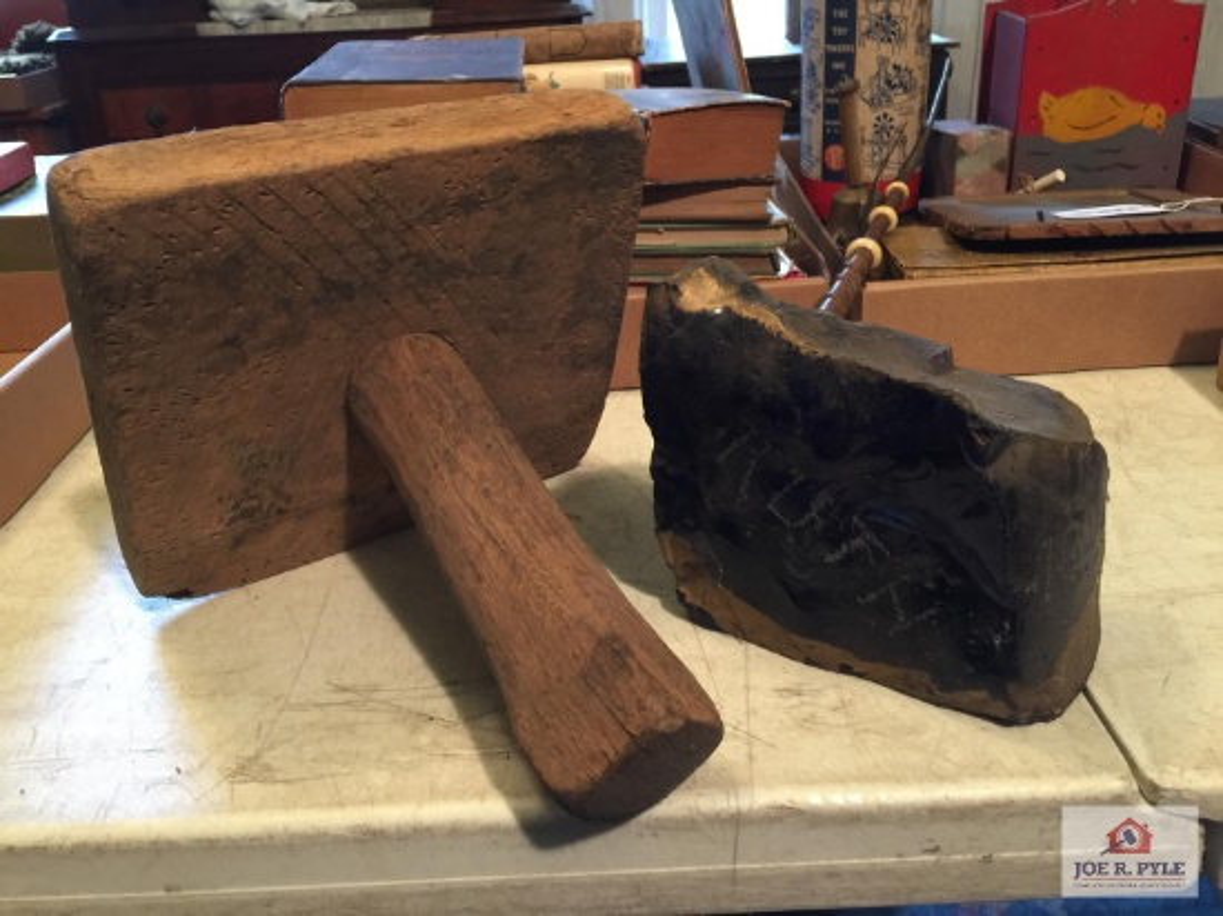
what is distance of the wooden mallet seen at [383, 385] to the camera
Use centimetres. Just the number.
55.0

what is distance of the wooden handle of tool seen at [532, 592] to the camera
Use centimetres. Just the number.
50.1

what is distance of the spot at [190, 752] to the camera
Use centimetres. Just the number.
51.2

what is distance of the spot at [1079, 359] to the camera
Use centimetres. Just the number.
73.4

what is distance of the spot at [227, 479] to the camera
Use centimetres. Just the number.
55.1

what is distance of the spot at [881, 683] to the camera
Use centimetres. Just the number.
52.7

